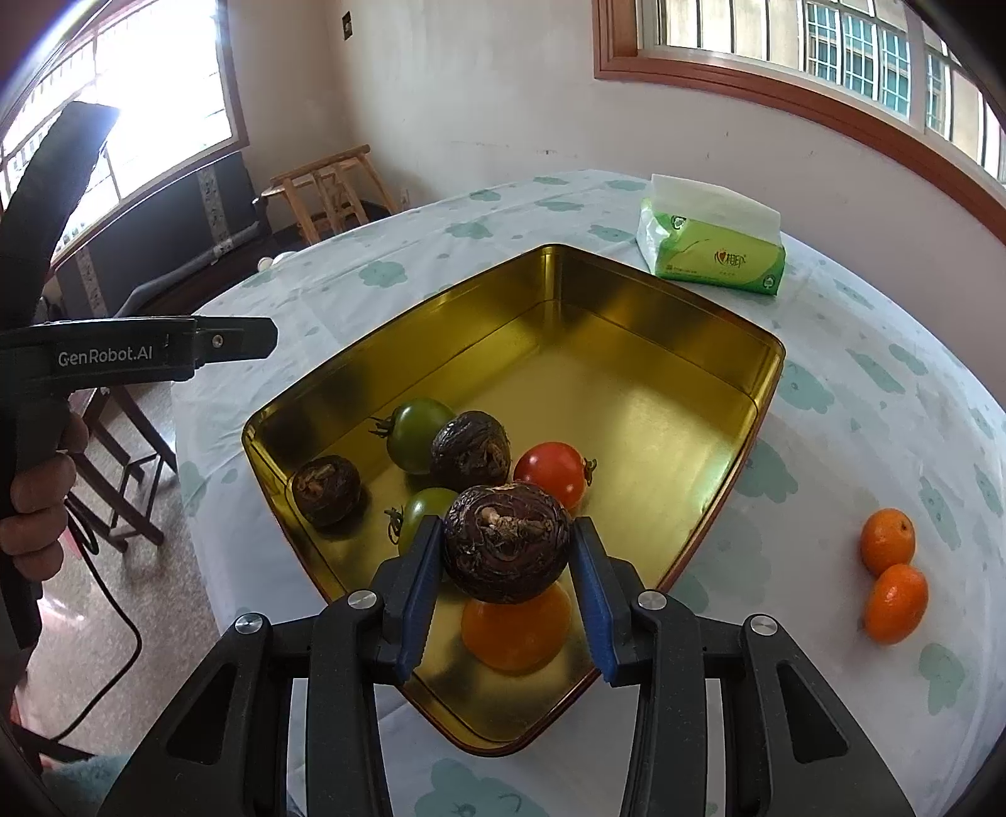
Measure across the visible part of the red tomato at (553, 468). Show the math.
Real span ≈ 3.0 cm
Edge pixels: (525, 452), (587, 488)
Span in the image = √((587 − 525)² + (488 − 452)²) = 72 px
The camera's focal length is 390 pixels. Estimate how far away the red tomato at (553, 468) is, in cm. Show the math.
Distance = focal length × real span / span in the image = 390 × 3.0 / 72 = 16.2 cm
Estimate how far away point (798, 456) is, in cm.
18.0
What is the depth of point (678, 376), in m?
0.225
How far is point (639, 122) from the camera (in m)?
0.669
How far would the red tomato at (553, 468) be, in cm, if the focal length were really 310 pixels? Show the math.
Distance = focal length × real span / span in the image = 310 × 3.0 / 72 = 12.9 cm
